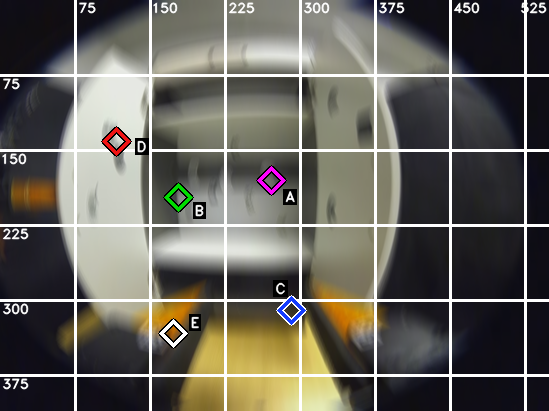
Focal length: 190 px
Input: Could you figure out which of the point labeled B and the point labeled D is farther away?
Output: the point labeled B
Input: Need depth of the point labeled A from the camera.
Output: 72.0 centimetres
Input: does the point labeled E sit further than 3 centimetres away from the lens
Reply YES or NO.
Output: YES
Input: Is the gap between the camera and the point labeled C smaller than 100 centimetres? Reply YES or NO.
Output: YES
